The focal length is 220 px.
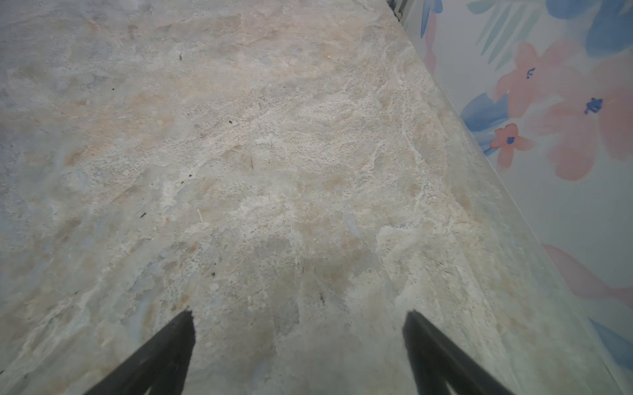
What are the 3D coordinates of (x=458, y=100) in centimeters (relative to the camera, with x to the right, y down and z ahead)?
(22.1, -12.8, 31.8)

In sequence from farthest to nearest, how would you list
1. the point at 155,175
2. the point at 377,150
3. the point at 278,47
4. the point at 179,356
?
1. the point at 278,47
2. the point at 377,150
3. the point at 155,175
4. the point at 179,356

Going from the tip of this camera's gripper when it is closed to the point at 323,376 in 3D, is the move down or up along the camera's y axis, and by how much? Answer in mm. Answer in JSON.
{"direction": "down", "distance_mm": 53}

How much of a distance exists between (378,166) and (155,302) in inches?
7.85

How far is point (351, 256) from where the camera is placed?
168mm

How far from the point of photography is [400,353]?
0.144 metres

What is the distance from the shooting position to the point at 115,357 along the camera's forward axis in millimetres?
130

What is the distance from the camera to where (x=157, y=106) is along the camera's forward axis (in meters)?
0.215

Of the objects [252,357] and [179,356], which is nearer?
[179,356]

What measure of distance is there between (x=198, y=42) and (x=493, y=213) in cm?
35.6

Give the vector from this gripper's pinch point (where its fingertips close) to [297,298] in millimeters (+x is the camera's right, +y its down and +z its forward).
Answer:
(-4, 16, 58)

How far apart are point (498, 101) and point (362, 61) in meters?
0.169

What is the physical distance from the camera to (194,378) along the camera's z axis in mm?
129

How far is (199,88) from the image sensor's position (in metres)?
0.231

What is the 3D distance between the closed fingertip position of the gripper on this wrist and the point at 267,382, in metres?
0.068

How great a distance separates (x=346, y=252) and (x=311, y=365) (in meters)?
0.071

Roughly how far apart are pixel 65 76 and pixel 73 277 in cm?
19.9

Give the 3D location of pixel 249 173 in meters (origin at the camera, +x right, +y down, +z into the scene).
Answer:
(-0.048, -0.018, 0.192)

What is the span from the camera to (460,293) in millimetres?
164

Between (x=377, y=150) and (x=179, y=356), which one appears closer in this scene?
(x=179, y=356)

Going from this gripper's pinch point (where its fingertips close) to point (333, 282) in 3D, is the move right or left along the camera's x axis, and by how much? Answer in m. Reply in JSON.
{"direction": "right", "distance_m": 0.022}

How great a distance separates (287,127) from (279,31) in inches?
6.21

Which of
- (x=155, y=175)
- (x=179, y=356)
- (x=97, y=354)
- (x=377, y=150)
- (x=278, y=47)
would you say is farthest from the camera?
(x=278, y=47)

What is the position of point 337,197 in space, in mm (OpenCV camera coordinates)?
(28, 2, 190)

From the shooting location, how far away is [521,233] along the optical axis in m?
0.191

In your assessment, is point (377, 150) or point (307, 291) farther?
point (377, 150)

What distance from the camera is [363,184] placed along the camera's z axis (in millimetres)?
198
